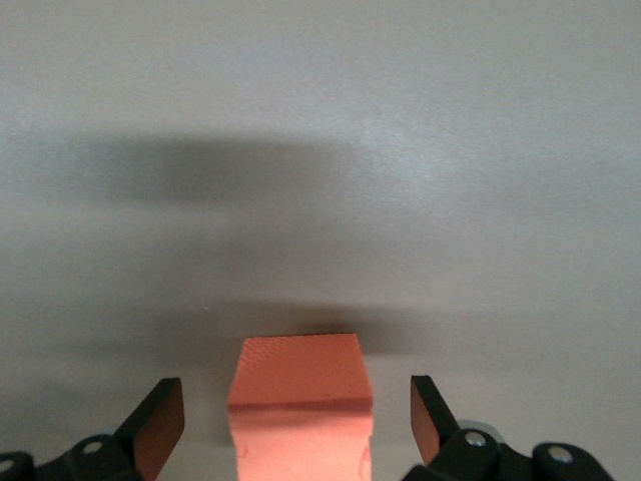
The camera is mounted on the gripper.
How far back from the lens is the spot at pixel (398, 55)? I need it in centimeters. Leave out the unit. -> 18.4
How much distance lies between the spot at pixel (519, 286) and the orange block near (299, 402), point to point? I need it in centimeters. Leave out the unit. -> 13.7
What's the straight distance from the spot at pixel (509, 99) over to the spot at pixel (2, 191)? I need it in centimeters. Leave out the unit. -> 25.3
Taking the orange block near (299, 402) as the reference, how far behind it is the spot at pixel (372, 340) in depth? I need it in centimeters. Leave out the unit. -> 6.2
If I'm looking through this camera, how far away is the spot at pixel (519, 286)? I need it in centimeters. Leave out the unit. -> 21.2
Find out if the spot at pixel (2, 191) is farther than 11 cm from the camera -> yep
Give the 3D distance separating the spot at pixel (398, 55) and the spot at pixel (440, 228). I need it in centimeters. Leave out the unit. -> 8.8
